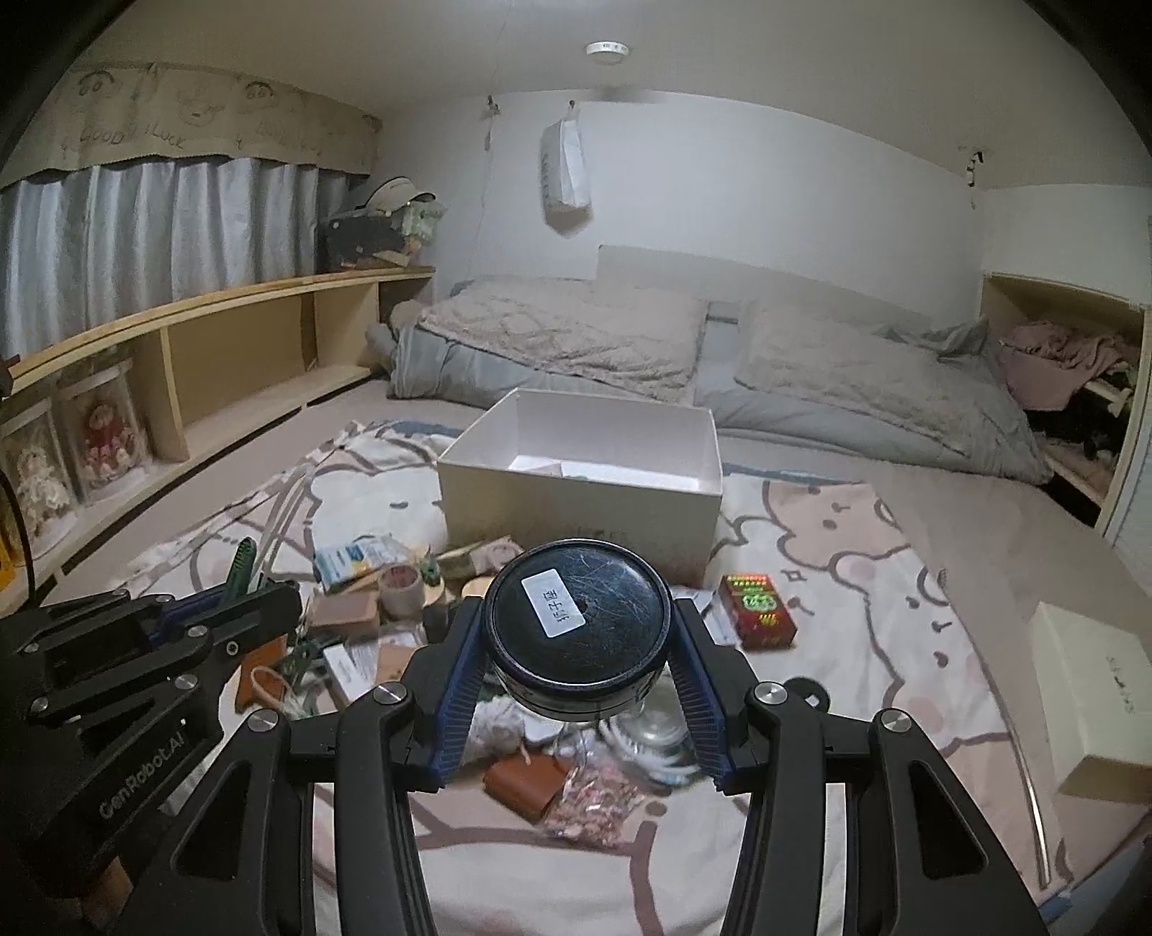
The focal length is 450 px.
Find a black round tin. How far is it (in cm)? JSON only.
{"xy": [582, 674], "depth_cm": 9.4}
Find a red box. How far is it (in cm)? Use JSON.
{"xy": [757, 612], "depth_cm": 39.4}
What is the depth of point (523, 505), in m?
0.47
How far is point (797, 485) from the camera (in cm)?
65.9
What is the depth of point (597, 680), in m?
0.09
